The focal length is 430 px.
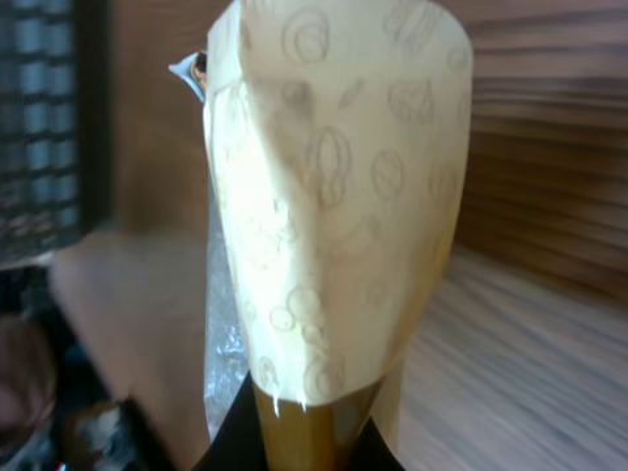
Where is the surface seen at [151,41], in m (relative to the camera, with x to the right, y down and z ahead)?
(-0.144, -0.172, 0.372)

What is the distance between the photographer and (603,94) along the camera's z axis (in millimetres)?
139

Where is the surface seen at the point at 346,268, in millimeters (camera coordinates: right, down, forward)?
(5, 5, 63)

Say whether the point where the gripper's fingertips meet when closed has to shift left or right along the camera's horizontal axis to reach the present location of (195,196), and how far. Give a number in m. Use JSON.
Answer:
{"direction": "left", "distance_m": 0.097}

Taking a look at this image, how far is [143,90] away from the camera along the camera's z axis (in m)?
0.396

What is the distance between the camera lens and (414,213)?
68 millimetres

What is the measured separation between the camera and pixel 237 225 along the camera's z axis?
6.5 centimetres

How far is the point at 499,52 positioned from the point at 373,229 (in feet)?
0.438

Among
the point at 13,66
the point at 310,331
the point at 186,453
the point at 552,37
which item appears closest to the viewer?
the point at 310,331

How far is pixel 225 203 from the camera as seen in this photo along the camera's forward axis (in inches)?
2.62

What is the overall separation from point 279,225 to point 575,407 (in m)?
0.156

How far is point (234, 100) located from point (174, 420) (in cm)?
46.4

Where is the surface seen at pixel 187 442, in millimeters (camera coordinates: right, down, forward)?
(-129, 212, 431)

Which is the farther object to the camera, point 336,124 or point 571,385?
point 571,385

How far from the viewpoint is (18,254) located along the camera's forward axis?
1.437ft

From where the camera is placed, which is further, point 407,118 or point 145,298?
point 145,298

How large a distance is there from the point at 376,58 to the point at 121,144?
0.449 m

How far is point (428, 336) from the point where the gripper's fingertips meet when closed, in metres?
0.121

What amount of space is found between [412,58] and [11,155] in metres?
0.453

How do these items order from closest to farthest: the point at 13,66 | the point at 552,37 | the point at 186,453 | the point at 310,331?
the point at 310,331, the point at 552,37, the point at 13,66, the point at 186,453

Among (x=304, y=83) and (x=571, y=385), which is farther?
(x=571, y=385)

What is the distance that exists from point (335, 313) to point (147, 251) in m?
0.417

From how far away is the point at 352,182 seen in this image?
6.4 centimetres

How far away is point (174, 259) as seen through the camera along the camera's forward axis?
394mm

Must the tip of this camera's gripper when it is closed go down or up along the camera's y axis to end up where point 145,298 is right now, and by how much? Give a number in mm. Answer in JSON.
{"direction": "down", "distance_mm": 35}

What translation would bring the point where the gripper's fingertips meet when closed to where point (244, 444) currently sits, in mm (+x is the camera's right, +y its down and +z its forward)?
(-10, -4, -33)

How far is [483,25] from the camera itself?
0.164m
